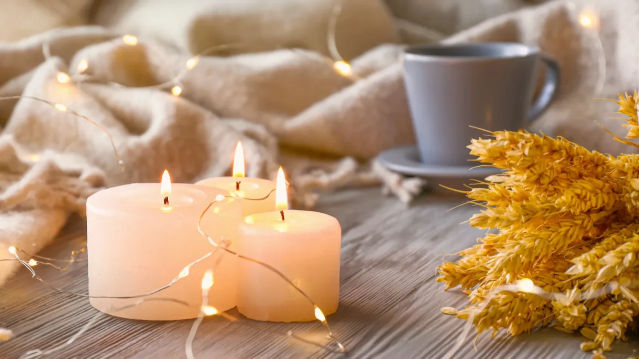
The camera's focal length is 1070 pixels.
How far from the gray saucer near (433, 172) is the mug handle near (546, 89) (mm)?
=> The real-world distance between the mug handle near (546, 89) and the gray saucer near (433, 172) is approximately 138 mm.
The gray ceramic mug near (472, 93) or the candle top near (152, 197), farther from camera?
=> Of the gray ceramic mug near (472, 93) and the candle top near (152, 197), the more distant from the viewpoint is the gray ceramic mug.
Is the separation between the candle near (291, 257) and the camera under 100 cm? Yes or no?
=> Yes.
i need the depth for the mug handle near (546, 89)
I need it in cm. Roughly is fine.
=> The mug handle near (546, 89) lies at roughly 83 cm from the camera.
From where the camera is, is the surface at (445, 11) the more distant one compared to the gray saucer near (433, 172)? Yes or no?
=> Yes.
